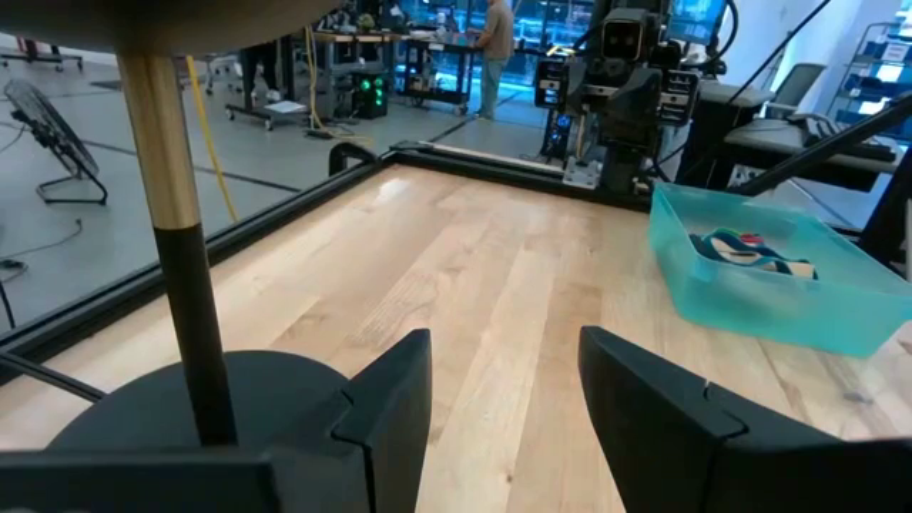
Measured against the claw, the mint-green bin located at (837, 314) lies right.
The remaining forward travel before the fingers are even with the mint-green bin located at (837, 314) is 25.4 cm.
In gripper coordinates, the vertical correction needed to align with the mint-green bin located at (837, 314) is 11.9 cm down.
